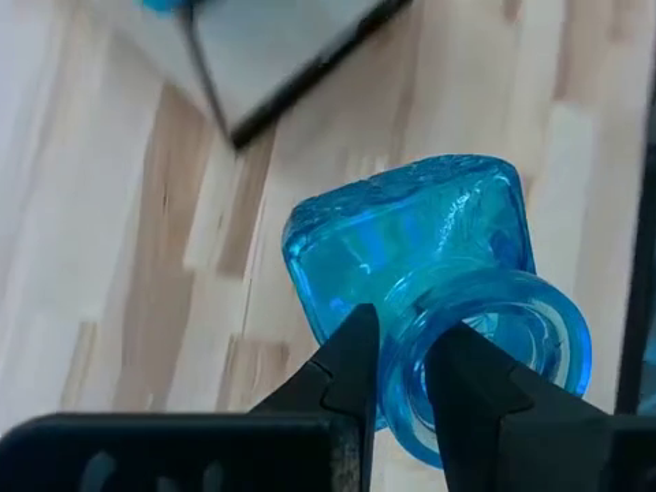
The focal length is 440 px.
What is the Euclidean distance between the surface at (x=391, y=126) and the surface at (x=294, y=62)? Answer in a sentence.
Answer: The distance separating the surface at (x=391, y=126) and the surface at (x=294, y=62) is roughly 9.2 centimetres.
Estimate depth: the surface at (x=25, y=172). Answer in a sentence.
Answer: The depth of the surface at (x=25, y=172) is 32.3 centimetres.
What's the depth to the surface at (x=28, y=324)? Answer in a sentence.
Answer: The z-distance from the camera to the surface at (x=28, y=324) is 31.4 centimetres.
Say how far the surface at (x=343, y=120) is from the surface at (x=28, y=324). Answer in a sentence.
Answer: The surface at (x=28, y=324) lies at a distance from the surface at (x=343, y=120) of about 26.5 centimetres.
